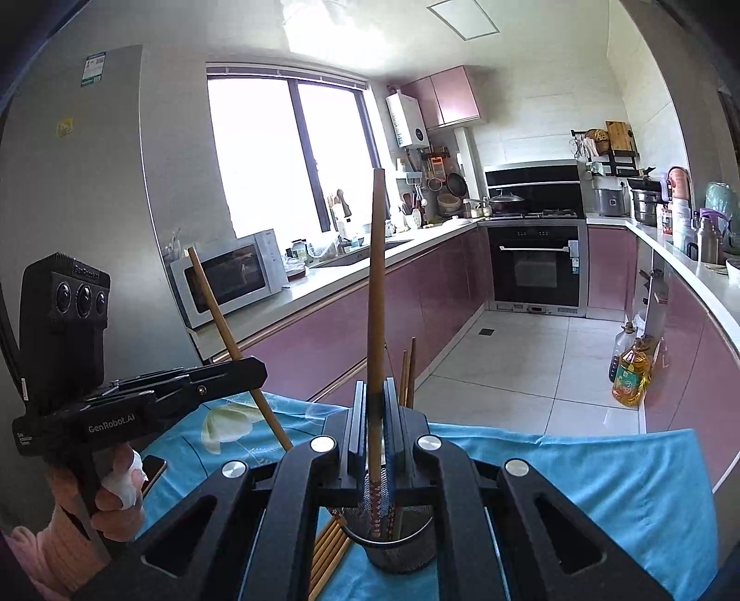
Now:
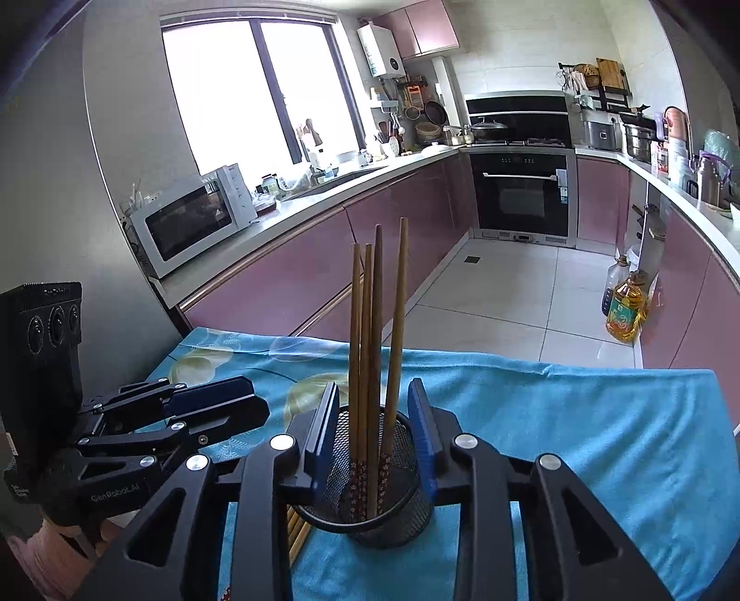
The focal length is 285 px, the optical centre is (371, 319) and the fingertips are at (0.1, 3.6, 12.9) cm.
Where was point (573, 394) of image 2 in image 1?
[559, 458]
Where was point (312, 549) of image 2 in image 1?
[342, 574]
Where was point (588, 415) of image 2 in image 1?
[571, 474]
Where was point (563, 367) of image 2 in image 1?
[553, 437]
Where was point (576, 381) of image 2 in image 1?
[563, 448]
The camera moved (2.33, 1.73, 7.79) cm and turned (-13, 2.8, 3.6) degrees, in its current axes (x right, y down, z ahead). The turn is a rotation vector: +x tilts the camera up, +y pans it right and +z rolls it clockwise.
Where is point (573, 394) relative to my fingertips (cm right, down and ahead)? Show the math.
In image 1: (559, 458)
Lens distortion: too large to triangulate
Estimated depth ≈ 23.1 cm
Right of the camera ≈ 20.7 cm
Down from the camera ≈ 7.6 cm
From the fingertips = (right, down, depth) − fingertips = (20.7, 7.6, 23.1) − (0.1, 3.6, 12.9) = (20.6, 4.0, 10.2) cm
Between the fingers? no
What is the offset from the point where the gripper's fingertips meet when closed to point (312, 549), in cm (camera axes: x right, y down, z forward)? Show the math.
In image 1: (342, 574)
Lens distortion: too large to triangulate
Estimated depth ≈ 18.2 cm
Right of the camera ≈ -5.1 cm
Down from the camera ≈ 19.9 cm
From the fingertips = (right, down, depth) − fingertips = (-5.1, 19.9, 18.2) − (0.1, 3.6, 12.9) = (-5.2, 16.3, 5.3) cm
Between the fingers? no
